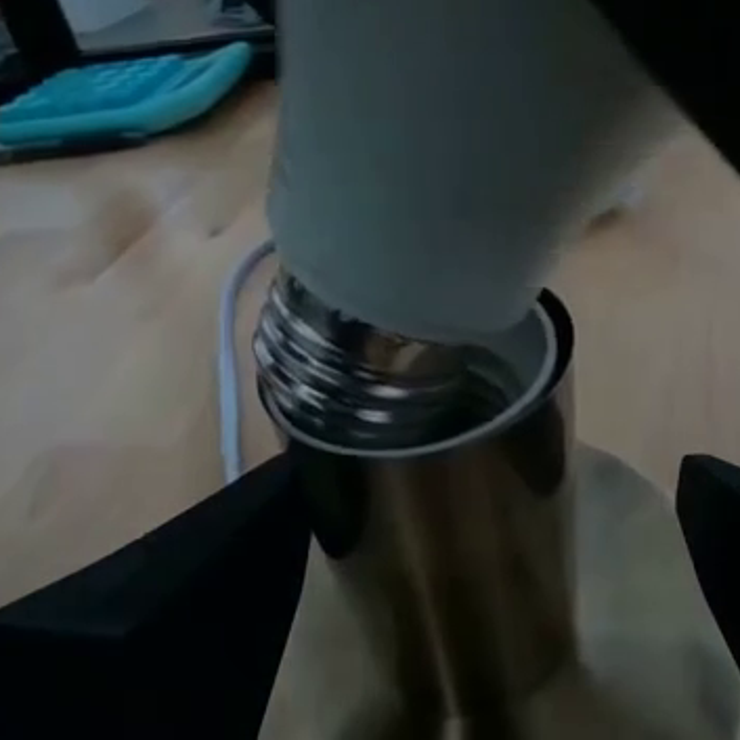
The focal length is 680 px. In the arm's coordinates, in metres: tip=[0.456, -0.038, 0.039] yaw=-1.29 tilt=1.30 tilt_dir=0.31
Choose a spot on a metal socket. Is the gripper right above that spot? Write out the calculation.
Metal socket: at (426, 508)
Where the gripper would land: (496, 482)
Error right in the image ~ -0.010 m
Error up in the image ~ -0.017 m
Image right, in the arm's axes = (cos(yaw), sin(yaw)) = (cos(-1.29), sin(-1.29)) = (0.277, -0.961)
Image up, in the arm's axes = (-sin(yaw), cos(yaw)) = (0.961, 0.277)
Move = error right * image right + error up * image up = -0.010 * (0.277, -0.961) + (-0.017) * (0.961, 0.277) = (-0.019, 0.005) m
Goal = tip + move = (0.456, -0.038) + (-0.019, 0.005) = (0.437, -0.033) m
Distance to move = sqrt((-0.019)**2 + 0.005**2) = 0.01965 m
Lined up (within 0.02 m)? 0.01965 < 0.02, so yes
